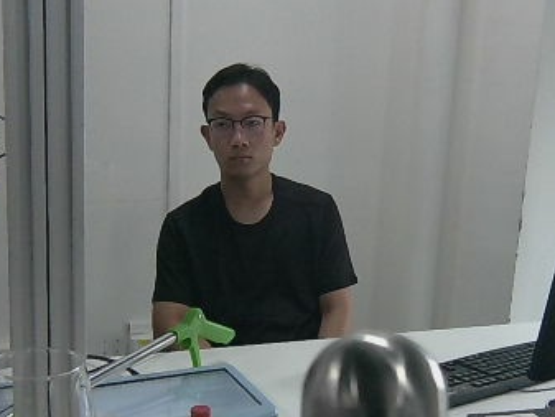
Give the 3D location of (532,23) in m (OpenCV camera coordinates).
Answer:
(0.773, -0.558, 2.327)

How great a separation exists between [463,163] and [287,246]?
101.9cm

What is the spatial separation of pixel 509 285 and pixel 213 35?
1294mm

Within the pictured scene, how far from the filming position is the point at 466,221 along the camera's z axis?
8.502 feet

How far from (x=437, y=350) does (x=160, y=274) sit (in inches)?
27.52

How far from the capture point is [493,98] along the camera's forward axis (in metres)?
2.48

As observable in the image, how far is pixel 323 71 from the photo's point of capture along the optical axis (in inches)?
111.08

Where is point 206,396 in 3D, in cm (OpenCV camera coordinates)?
(-11.0, 29.2, 117.9)

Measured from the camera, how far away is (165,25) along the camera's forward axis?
2605 mm

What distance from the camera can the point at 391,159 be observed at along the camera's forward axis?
2909mm

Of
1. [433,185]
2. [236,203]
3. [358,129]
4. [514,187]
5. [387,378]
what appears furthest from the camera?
[358,129]

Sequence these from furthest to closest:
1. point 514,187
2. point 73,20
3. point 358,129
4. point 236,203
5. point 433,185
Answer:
1. point 358,129
2. point 433,185
3. point 514,187
4. point 236,203
5. point 73,20

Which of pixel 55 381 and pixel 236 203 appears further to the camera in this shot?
pixel 236 203

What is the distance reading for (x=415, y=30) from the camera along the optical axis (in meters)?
2.77

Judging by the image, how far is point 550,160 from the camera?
2.38 m

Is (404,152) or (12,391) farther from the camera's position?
(404,152)

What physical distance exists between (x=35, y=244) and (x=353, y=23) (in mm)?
2345

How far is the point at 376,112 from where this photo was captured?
2.92 meters

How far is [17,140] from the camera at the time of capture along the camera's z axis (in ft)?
2.07

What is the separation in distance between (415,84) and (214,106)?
122.3 cm

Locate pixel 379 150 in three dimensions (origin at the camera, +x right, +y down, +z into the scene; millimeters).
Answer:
(393, -221, 2950)

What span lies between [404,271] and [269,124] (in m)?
1.23

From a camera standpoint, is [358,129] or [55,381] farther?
[358,129]
